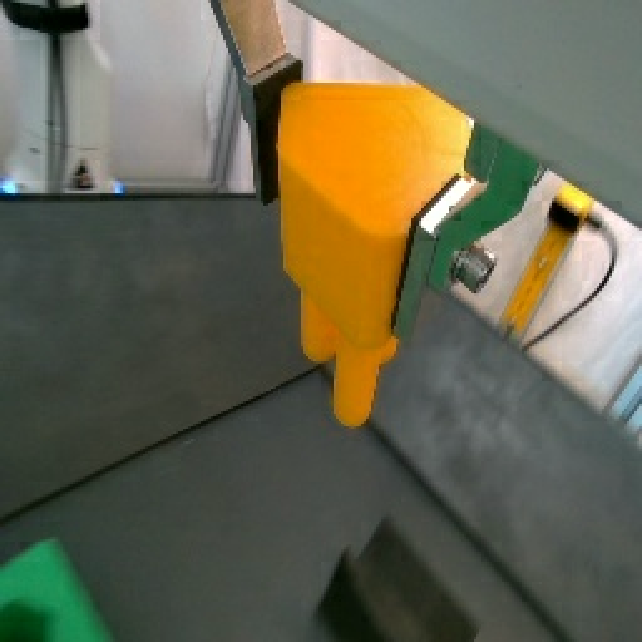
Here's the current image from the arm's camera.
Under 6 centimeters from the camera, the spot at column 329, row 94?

No

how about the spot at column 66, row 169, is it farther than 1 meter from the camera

No

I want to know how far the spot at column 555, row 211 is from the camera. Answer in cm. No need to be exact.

54 centimeters

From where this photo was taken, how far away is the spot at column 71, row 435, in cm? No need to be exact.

38 centimeters

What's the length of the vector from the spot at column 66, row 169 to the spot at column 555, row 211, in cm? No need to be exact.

67 centimeters

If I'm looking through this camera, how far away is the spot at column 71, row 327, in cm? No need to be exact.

38 centimeters

